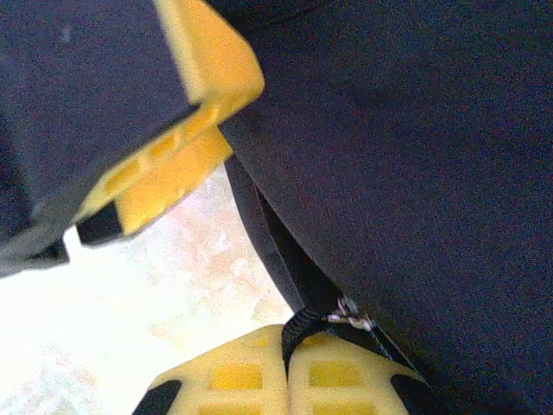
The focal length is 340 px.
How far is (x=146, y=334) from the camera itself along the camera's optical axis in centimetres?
21.8

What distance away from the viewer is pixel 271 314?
18.9cm

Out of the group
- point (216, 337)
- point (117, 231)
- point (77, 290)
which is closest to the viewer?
point (117, 231)

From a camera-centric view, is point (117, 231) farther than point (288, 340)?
Yes

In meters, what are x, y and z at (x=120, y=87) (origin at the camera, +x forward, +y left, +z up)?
(0.061, 0.029, 0.022)

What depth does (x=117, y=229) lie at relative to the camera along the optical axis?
0.127 meters

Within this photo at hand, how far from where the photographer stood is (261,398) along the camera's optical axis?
5.8 cm

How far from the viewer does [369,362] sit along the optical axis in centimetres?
6.8

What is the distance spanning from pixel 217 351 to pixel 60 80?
2.45 inches

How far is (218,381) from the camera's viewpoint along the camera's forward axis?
0.070 m

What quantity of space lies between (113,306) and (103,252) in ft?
0.125

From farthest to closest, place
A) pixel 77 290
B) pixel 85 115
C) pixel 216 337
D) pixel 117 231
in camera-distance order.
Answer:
1. pixel 77 290
2. pixel 216 337
3. pixel 117 231
4. pixel 85 115

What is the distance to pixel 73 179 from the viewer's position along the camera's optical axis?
0.187 feet

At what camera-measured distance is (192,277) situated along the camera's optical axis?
0.682 ft

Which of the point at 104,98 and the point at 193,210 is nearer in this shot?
the point at 104,98

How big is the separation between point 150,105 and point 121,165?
0.041ft

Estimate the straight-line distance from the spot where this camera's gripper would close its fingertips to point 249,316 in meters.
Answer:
0.106

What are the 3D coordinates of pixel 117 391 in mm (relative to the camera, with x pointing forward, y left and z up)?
(225, 110, -124)

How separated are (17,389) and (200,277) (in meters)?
0.190

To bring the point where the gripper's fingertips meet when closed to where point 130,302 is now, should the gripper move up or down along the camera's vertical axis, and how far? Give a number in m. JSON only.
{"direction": "down", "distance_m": 0.026}

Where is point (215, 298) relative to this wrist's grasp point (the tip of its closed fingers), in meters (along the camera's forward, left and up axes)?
(0.109, 0.040, -0.018)

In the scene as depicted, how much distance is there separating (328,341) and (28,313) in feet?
0.909

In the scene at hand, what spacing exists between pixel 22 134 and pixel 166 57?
1.12 inches

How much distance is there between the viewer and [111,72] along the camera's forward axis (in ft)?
0.200

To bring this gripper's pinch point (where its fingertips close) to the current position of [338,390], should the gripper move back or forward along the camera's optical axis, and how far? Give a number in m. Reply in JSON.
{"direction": "back", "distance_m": 0.034}

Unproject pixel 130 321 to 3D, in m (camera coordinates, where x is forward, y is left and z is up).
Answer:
(0.223, 0.099, -0.075)

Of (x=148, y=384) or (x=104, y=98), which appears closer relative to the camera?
(x=104, y=98)
